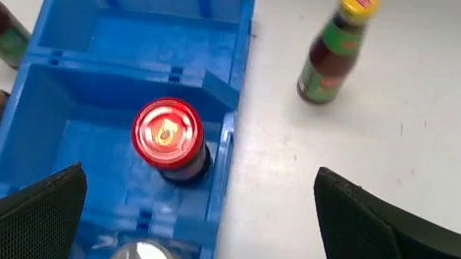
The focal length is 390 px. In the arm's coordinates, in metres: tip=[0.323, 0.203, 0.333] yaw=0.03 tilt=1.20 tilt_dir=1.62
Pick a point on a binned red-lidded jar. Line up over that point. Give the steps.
Binned red-lidded jar: pixel (168, 137)
Spot straight below the gripper: (220, 227)
Error right in the image ≈ -0.045 m
Error up in the image ≈ 0.073 m
Image right, in the arm's axes = (cos(yaw), sin(yaw)) = (cos(0.03), sin(0.03)) = (1.000, 0.030)
Image up, in the arm's axes = (-sin(yaw), cos(yaw)) = (-0.030, 1.000)
Move = error right × image right + error up × image up = -0.045 × (1.000, 0.030) + 0.073 × (-0.030, 1.000) = (-0.047, 0.072) m
Target = tip + move = (0.323, 0.203) + (-0.047, 0.072) = (0.276, 0.275) m
Distance to move = √((-0.047)² + 0.072²) = 0.086 m
Lined up before the move (within 0.02 m)? 0.086 ≥ 0.02, so no
